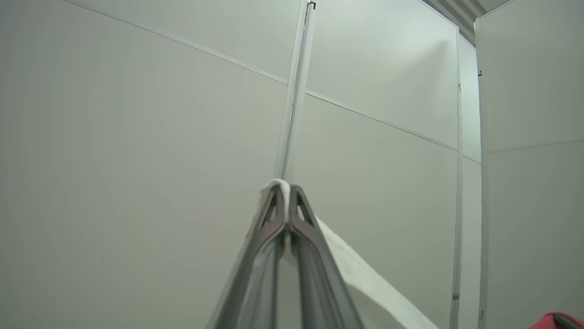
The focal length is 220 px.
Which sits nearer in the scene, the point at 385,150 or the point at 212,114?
the point at 212,114

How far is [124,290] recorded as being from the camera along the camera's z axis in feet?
1.592

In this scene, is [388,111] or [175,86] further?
[388,111]

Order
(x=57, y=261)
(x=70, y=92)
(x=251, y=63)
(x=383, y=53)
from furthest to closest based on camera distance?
1. (x=383, y=53)
2. (x=251, y=63)
3. (x=70, y=92)
4. (x=57, y=261)

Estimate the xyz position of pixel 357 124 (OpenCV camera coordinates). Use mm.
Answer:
(229, -174, 779)

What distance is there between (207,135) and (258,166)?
16.4 centimetres

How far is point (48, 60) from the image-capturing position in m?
0.489

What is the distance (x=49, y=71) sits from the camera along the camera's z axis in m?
0.484

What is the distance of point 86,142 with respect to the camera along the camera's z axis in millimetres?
490

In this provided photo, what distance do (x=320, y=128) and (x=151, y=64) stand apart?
50.6 cm

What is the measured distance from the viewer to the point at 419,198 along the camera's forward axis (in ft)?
2.842

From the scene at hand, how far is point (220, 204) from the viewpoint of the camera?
590 millimetres

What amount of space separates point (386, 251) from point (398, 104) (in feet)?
1.801

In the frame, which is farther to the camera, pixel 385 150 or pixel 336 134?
pixel 385 150

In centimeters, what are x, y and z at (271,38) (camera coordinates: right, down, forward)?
(-6.7, -43.0, 69.9)

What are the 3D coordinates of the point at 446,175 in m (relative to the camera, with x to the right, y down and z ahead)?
(0.654, 0.002, 0.932)

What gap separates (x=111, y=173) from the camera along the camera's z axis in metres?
0.505

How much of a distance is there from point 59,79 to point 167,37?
272mm

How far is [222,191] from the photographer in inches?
23.82

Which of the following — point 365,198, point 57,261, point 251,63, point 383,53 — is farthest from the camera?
point 383,53

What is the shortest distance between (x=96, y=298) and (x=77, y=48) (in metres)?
0.584

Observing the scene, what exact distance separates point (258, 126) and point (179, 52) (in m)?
0.290

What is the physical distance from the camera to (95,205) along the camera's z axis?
0.484m
